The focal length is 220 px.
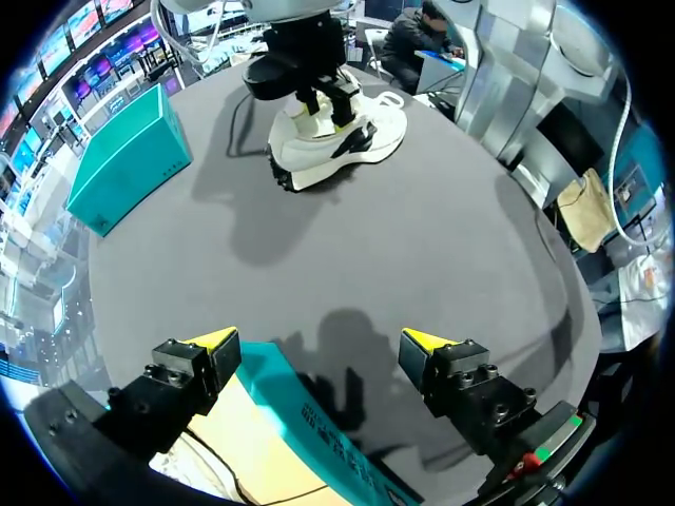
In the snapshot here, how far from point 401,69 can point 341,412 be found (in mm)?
1808

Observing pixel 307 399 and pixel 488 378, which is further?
pixel 307 399

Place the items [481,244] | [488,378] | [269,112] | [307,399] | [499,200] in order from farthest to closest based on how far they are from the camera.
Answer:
[269,112] > [499,200] > [481,244] > [307,399] > [488,378]

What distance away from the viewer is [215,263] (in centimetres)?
30.3

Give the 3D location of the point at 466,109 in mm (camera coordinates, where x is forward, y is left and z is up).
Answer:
(621, -535, 564)

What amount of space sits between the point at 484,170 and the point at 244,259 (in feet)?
1.680

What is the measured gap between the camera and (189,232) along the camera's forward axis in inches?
12.74

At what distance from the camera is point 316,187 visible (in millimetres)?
356

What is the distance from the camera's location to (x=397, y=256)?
30.8 cm

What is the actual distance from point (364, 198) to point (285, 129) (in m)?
0.163

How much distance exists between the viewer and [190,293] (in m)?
0.283

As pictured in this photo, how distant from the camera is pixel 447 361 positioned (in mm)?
69

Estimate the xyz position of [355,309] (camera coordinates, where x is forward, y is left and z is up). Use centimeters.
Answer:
(28.0, -3.2, -7.3)

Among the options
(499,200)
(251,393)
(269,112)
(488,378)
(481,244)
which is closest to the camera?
(488,378)

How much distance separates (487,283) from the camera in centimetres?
29.0

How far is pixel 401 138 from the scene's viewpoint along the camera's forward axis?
0.375 m

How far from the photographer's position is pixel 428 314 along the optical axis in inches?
10.81

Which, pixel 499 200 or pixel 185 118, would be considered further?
pixel 185 118

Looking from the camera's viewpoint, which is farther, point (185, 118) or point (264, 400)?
point (185, 118)

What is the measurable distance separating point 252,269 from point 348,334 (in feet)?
0.517

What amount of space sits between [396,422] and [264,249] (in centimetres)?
30.2

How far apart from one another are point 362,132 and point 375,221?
14.8 cm

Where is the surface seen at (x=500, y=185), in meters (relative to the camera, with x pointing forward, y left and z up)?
(0.372, -0.375, 0.149)
